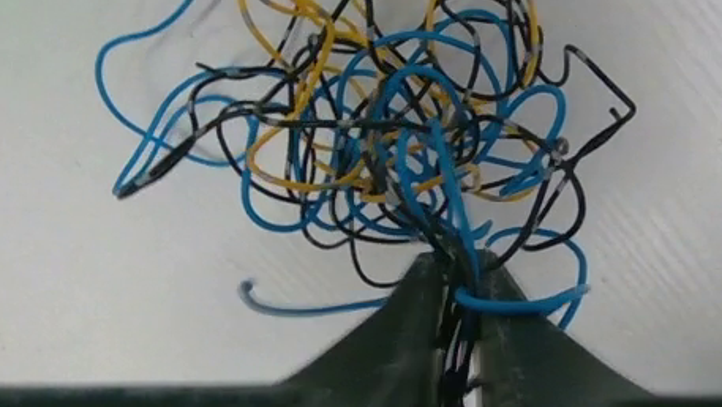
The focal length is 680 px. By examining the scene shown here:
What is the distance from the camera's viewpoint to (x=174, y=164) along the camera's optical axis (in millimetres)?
258

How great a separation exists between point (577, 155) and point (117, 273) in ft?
0.603

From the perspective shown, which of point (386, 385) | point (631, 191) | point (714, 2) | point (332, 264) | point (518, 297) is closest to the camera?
point (386, 385)

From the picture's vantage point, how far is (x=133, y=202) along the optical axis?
0.271m

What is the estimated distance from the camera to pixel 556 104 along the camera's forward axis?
210 mm

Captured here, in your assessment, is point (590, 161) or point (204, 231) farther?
point (204, 231)

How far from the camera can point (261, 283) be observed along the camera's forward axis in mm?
266

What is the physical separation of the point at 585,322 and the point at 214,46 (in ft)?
0.527

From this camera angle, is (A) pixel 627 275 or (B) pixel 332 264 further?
(B) pixel 332 264

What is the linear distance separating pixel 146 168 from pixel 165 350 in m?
0.077

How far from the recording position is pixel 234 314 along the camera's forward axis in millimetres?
274

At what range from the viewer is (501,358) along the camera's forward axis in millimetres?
87

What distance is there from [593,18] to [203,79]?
134mm

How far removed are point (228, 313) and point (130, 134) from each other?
7.6 cm

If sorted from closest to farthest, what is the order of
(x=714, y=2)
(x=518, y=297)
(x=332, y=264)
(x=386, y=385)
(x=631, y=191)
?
(x=386, y=385), (x=518, y=297), (x=714, y=2), (x=631, y=191), (x=332, y=264)

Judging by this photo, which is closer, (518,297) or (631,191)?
(518,297)

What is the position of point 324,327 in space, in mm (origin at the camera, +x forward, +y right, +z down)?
(264, -13, 46)

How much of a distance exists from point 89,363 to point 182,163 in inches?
4.10

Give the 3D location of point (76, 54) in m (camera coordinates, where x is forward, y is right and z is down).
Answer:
(0.257, -0.100, -0.054)

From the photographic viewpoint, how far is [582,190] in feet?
0.711

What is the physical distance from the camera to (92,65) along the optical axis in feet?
0.842

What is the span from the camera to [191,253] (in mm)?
271

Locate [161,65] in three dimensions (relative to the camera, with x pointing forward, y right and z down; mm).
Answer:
(248, -68, -49)
